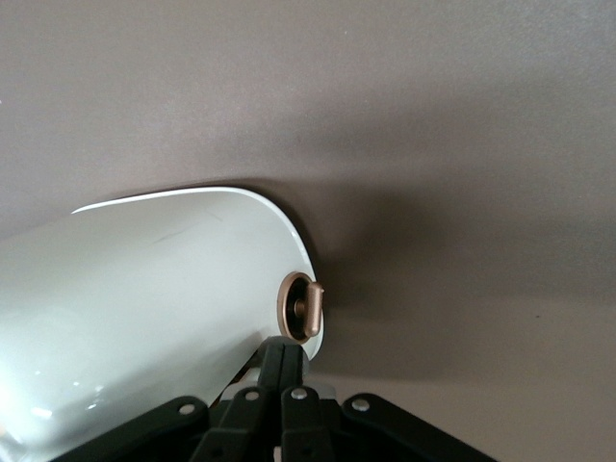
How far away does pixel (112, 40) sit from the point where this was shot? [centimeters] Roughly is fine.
Around 24 cm.
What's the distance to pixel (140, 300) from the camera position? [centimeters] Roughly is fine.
Around 14 cm.
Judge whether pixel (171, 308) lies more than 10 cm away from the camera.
Yes.
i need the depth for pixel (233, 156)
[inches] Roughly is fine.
Around 9 in.
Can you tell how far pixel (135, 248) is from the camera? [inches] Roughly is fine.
Around 6 in.
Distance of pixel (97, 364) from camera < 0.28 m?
Yes.
